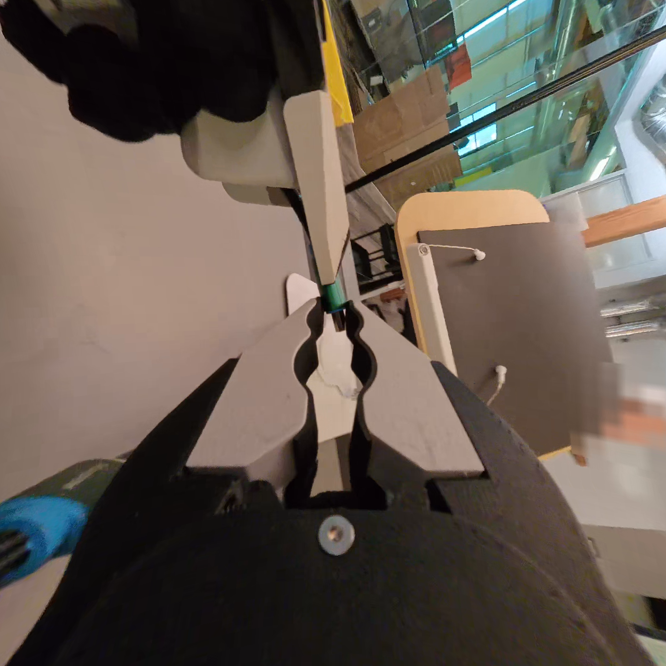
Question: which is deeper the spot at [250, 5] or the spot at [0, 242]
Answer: spot at [0, 242]

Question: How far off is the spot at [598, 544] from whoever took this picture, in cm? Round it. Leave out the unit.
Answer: 458

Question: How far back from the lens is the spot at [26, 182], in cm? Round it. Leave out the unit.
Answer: 18

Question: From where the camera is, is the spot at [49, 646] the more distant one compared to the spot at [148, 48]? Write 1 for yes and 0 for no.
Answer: 0

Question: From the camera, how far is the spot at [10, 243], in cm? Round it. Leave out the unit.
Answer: 17

